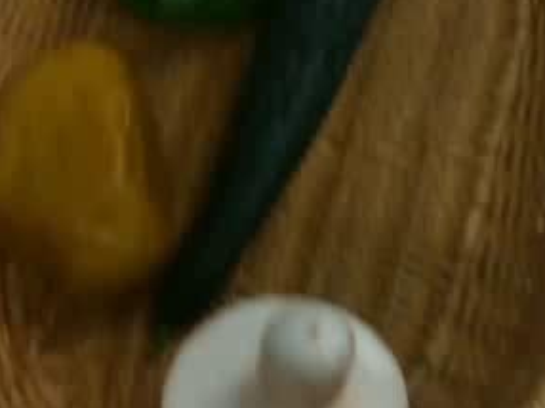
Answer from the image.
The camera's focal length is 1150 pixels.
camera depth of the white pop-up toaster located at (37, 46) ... Not in this picture
